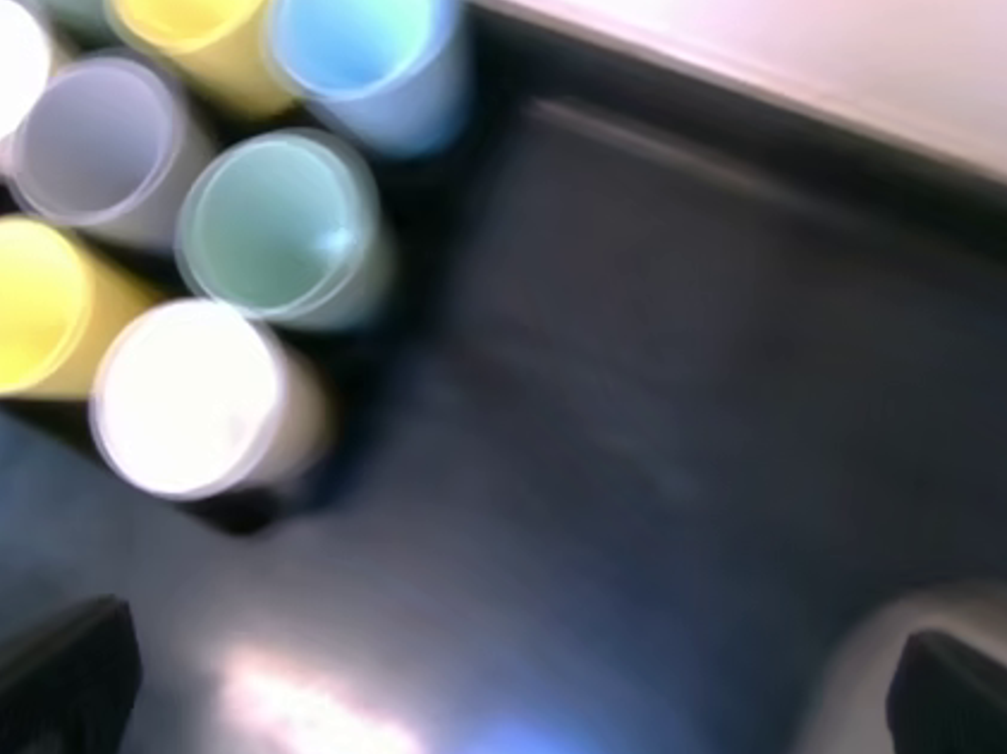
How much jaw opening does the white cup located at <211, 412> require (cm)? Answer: Approx. 9 centimetres
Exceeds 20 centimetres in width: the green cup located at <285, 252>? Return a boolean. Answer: False
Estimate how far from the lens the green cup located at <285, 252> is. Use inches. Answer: Approx. 14 inches
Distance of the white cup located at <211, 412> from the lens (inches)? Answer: Approx. 12 inches
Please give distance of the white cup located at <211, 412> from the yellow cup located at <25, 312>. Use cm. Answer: Approx. 11 centimetres
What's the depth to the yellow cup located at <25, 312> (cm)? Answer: Approx. 34 centimetres
